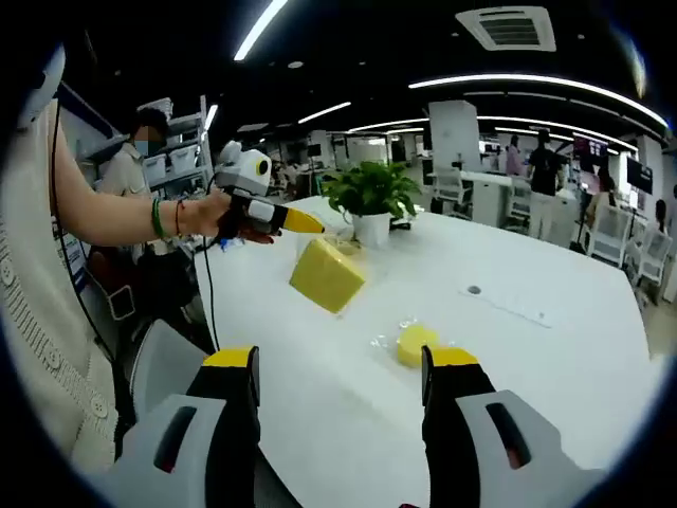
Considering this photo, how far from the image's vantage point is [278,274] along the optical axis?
73.7 centimetres

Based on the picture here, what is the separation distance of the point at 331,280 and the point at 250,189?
0.182 metres

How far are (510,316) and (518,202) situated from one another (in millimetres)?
2798

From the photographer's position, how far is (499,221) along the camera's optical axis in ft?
8.517

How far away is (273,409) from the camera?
0.966 ft

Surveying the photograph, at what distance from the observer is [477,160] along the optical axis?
4.410m

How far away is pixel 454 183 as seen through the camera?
9.777ft

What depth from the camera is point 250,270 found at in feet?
2.583

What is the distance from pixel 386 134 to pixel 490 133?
9.650 ft

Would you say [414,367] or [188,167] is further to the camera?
[188,167]

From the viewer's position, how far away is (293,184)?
213.33 inches

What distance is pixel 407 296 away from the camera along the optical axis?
21.80 inches

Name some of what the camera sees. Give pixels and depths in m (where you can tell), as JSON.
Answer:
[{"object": "larger yellow block", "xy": [327, 274], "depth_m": 0.276}, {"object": "potted plant", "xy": [371, 197], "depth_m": 0.718}, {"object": "person", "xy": [131, 159]}, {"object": "tabletop", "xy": [529, 254], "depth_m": 0.640}, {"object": "flush socket strip", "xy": [509, 303], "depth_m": 0.445}]

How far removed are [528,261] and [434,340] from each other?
57.5 centimetres

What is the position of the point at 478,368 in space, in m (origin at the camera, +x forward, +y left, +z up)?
(0.072, -0.060, -0.051)

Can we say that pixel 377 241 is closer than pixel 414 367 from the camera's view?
No

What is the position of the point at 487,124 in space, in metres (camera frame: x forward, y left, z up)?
(4.351, -3.979, 3.400)

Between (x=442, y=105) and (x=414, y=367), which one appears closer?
(x=414, y=367)
